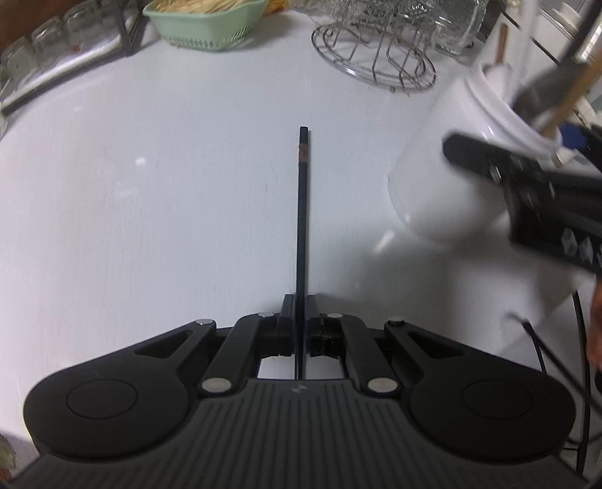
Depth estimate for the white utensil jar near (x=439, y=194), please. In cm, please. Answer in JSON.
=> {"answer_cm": 16.4}
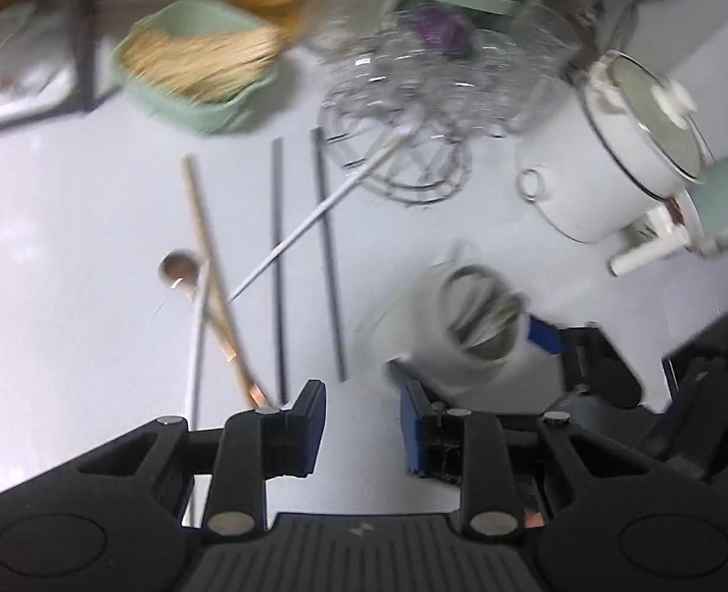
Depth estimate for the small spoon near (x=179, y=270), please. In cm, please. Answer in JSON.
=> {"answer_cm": 33.4}
